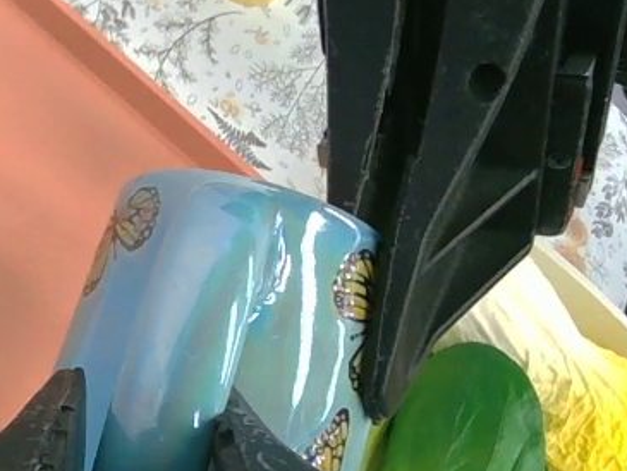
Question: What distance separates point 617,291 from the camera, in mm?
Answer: Approx. 692mm

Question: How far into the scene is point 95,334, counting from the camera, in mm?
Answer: Approx. 134mm

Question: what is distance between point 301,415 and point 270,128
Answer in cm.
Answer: Approx. 40cm

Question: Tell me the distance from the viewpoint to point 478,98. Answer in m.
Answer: Approx. 0.18m

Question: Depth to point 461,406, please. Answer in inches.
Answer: Approx. 16in

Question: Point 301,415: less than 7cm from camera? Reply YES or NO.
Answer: NO

